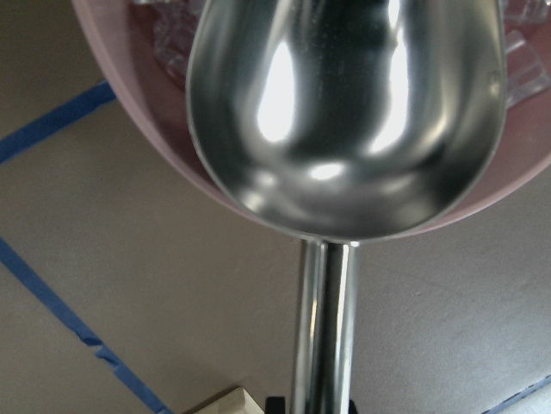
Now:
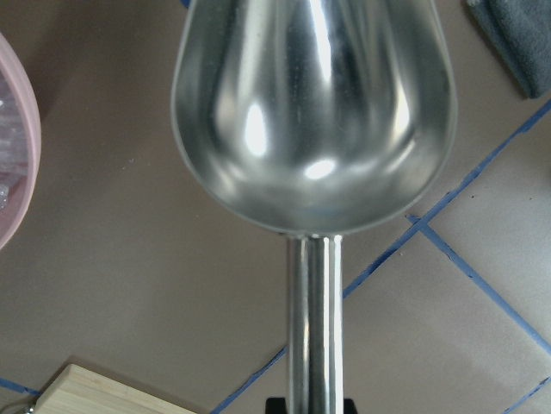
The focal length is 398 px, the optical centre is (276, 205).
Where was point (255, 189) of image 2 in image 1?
moved
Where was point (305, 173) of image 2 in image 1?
moved
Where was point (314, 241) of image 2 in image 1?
moved
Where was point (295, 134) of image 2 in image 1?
moved
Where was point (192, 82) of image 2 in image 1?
moved
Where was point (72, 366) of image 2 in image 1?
[247, 392]
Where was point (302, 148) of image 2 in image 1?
moved
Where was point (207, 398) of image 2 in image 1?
out of view
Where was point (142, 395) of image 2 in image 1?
out of view
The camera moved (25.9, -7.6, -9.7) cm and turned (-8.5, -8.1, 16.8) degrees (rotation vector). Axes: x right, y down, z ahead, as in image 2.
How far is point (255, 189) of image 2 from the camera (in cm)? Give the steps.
In image 1: it moved, so can't triangulate
Estimated depth ≈ 14.5 cm
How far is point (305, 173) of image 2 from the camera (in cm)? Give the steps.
In image 1: it moved, so can't triangulate
Estimated depth ≈ 14.6 cm
